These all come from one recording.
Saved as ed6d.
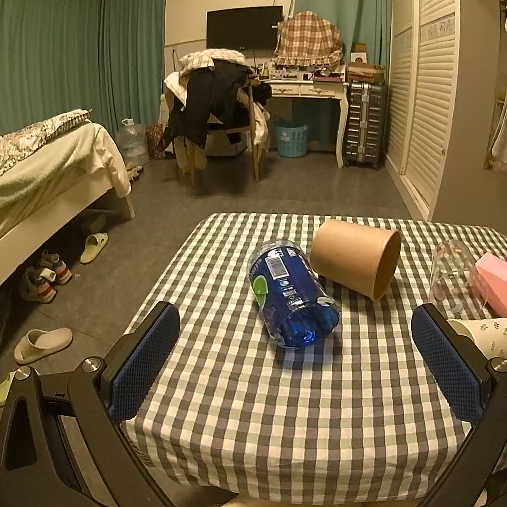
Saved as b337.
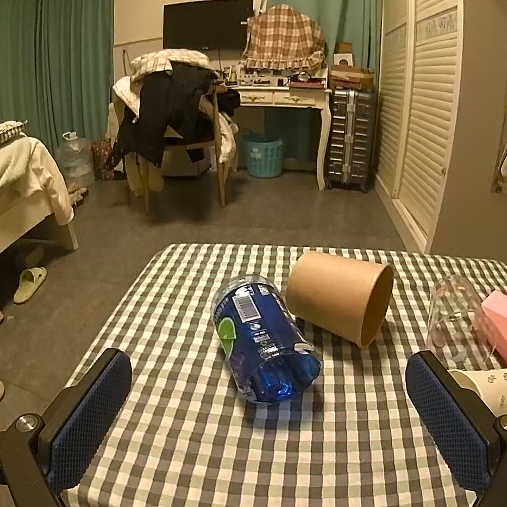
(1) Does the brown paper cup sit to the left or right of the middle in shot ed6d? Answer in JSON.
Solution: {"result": "right"}
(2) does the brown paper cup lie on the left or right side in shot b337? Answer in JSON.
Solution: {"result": "right"}
